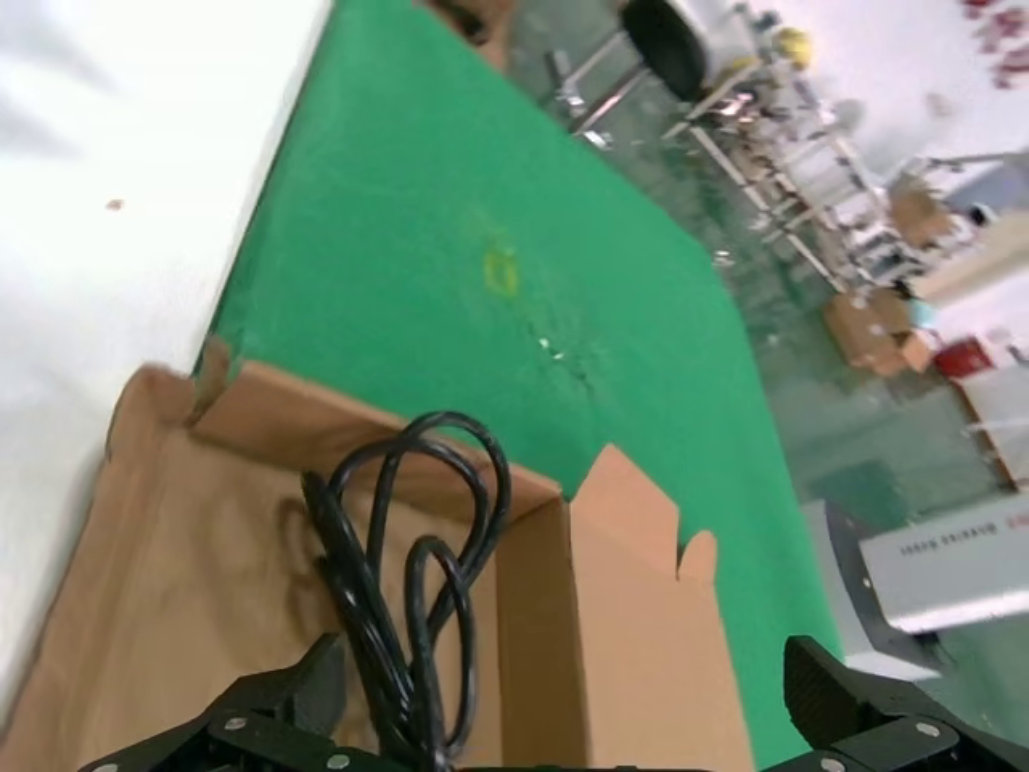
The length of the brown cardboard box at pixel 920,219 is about 492 mm.
